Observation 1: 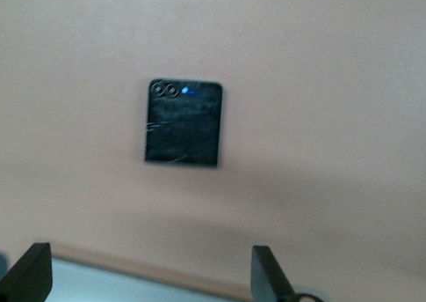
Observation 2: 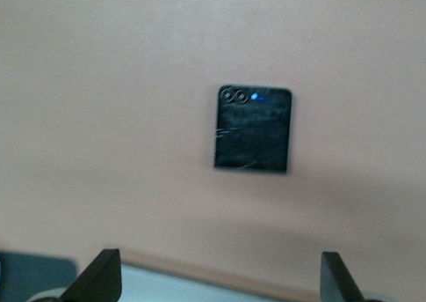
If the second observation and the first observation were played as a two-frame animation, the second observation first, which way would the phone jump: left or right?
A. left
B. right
A
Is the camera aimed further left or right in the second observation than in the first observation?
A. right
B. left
B
